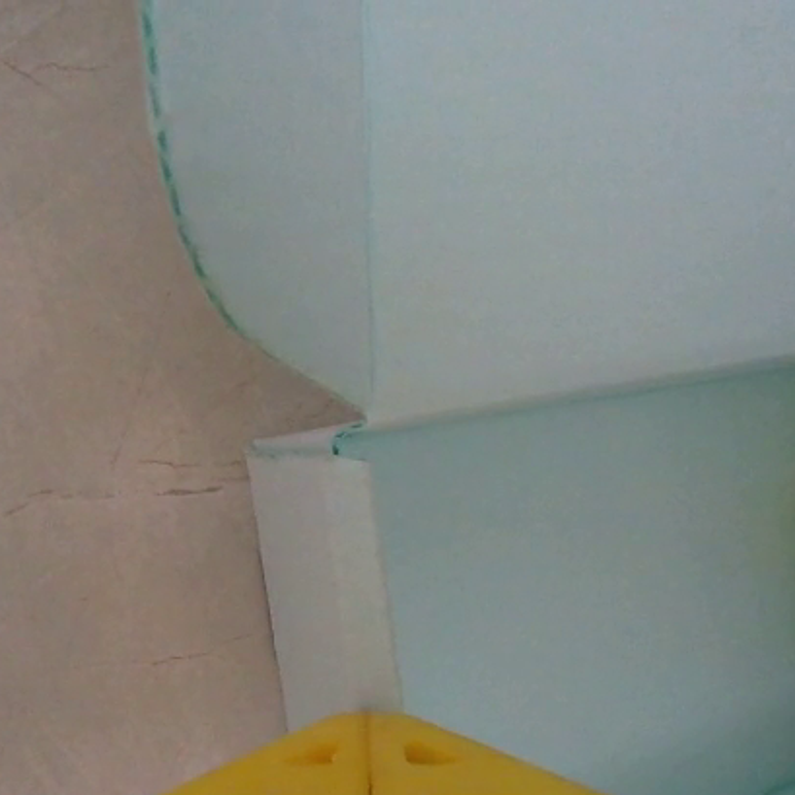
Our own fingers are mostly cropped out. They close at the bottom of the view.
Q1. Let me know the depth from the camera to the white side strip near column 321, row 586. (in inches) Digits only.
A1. 3.9

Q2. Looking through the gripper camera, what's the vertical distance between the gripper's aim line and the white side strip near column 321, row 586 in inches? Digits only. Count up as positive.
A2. 0.6

